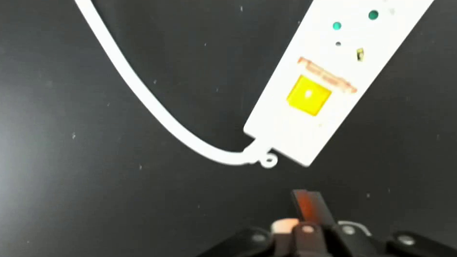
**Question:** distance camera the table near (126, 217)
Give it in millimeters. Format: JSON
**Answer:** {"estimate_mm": 353}

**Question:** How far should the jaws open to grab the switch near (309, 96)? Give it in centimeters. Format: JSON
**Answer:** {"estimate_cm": 2.0}

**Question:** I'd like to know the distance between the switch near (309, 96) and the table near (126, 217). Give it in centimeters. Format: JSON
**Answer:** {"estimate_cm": 22.5}

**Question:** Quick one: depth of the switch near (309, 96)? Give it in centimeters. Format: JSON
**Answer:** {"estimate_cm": 22.2}

